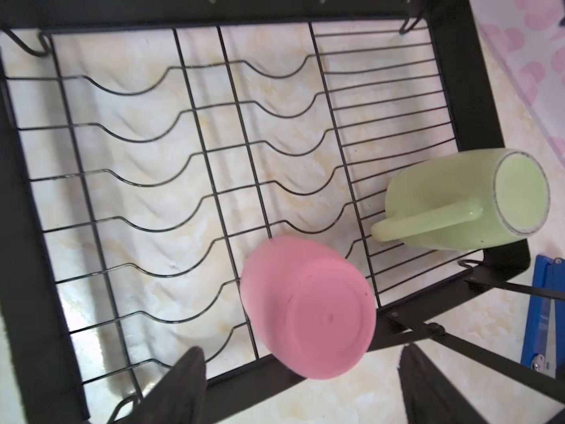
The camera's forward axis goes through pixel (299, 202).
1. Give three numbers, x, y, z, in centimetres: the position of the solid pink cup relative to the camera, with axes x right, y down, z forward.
(0.3, 4.1, 13.8)
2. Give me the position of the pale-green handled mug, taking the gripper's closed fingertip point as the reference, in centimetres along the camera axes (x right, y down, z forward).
(12.0, -5.6, 9.6)
